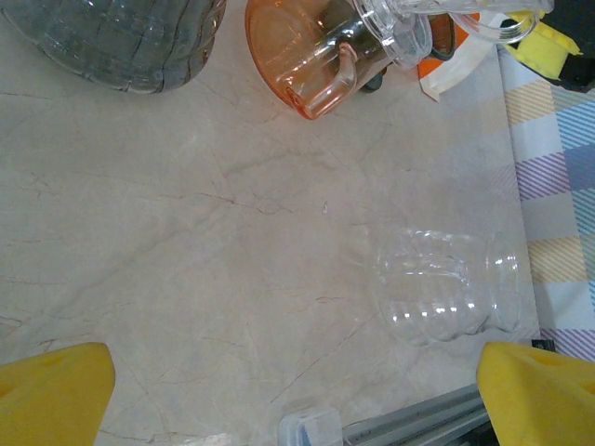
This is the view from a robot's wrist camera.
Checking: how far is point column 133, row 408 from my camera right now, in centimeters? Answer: Approximately 16.9 cm.
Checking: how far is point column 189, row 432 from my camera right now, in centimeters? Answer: Approximately 18.5 cm.
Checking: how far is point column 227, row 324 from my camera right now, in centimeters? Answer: Approximately 21.2 cm.
